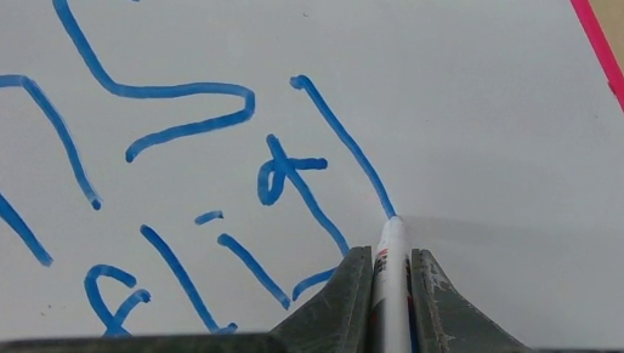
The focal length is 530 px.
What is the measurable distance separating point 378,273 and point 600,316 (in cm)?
12.4

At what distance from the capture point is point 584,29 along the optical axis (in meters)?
0.161

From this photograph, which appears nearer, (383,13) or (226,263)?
(383,13)

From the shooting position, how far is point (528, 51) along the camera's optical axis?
0.534 ft

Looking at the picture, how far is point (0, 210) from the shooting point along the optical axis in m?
0.171

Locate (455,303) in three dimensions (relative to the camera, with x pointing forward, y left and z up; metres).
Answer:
(0.098, -0.027, -0.024)

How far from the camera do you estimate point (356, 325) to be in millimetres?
89

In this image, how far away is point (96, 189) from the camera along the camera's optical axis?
17.0 cm

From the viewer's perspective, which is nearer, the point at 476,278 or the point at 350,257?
the point at 350,257

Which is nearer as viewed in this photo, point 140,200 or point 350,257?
point 350,257

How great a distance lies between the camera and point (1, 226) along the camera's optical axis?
0.566 feet

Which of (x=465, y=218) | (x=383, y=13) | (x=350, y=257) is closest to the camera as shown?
(x=350, y=257)

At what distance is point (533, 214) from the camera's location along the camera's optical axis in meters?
0.180

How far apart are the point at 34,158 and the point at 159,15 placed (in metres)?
0.056

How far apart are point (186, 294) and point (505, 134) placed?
0.119 m

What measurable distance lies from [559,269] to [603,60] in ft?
0.259

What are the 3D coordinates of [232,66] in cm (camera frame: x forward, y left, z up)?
(16.1, 2.3, 3.3)

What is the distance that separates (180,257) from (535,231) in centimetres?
12.3

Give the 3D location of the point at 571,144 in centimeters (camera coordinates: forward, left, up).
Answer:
(17.3, -9.1, 1.1)

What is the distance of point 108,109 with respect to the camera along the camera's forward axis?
0.163 metres

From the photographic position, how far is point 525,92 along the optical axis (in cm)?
16.7

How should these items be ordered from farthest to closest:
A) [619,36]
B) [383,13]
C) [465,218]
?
[619,36], [465,218], [383,13]

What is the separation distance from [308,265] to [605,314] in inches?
4.75
